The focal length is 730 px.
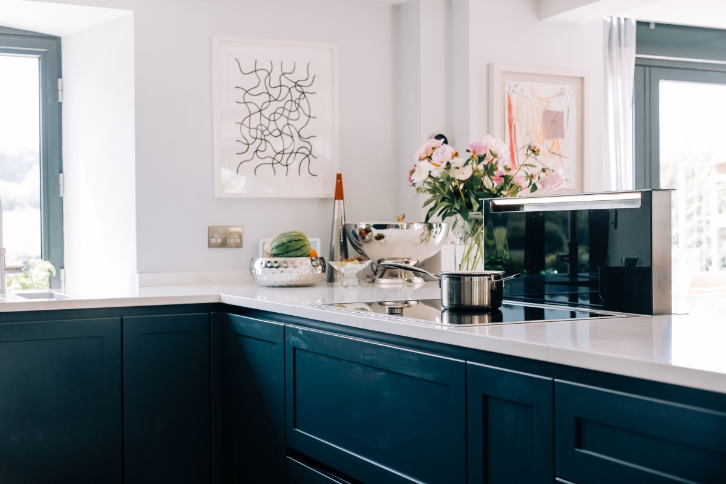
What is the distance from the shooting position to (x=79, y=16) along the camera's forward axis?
3162 mm

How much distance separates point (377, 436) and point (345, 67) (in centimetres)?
211

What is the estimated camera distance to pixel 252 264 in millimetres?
2982

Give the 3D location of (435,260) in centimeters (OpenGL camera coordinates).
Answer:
(31, -8, -311)

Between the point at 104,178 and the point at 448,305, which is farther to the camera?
the point at 104,178

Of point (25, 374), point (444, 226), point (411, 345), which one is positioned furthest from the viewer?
point (444, 226)

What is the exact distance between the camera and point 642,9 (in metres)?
3.64

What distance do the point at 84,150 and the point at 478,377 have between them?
254 centimetres

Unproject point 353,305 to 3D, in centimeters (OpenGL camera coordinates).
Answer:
(-3, -18, -202)

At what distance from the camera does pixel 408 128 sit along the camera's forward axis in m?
3.47

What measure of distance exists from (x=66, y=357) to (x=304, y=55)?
1.70m

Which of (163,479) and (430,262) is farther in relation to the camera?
(430,262)

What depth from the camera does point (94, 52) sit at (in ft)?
10.8

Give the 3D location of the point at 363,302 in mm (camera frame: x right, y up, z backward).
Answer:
(3, -178, -2168)

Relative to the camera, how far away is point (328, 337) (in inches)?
76.9

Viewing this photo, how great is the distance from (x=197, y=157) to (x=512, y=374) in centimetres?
214

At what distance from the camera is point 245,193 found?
3.23m

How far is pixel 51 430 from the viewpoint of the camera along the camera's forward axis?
7.74ft

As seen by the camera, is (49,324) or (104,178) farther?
(104,178)

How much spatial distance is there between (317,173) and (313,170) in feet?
0.09

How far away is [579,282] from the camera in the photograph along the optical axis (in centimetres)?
193

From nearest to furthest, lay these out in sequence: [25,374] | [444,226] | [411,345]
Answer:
[411,345], [25,374], [444,226]

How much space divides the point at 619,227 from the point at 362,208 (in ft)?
5.83
